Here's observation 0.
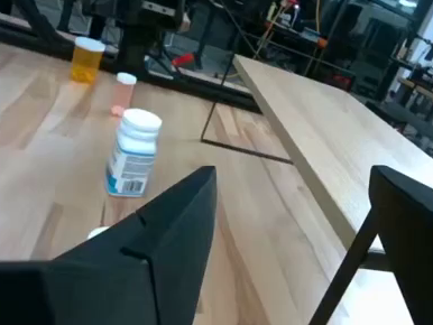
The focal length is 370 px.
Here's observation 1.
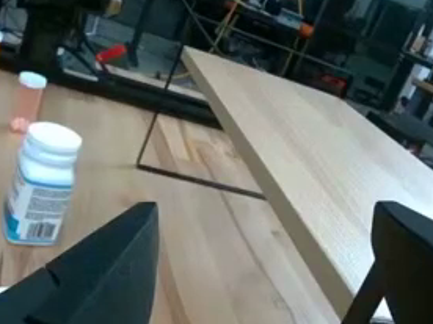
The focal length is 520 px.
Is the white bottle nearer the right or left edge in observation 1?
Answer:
Left
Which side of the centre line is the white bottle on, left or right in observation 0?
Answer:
Left
